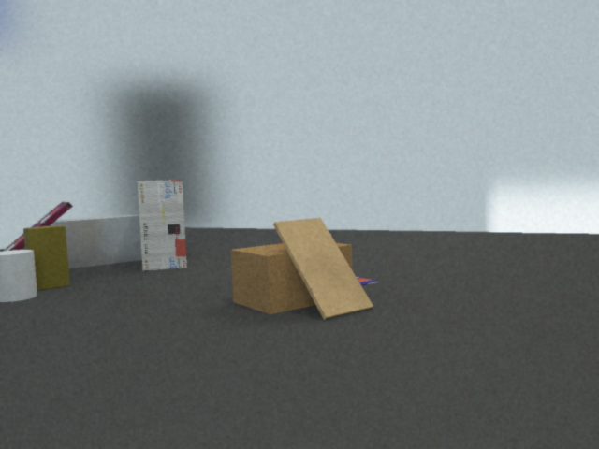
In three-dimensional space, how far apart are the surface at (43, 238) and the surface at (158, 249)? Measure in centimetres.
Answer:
Around 13.4 centimetres.
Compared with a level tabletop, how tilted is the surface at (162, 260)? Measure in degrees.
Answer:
Around 90°.
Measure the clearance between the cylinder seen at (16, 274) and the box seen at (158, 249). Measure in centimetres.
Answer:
Around 13.4 centimetres.
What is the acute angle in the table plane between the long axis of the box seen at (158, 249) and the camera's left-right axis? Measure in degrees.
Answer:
Around 76°.
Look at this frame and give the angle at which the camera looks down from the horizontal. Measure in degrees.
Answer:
Around 5°.
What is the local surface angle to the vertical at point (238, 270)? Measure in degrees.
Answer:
Around 0°.
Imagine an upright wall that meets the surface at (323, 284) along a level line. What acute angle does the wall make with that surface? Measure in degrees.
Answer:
Around 43°.
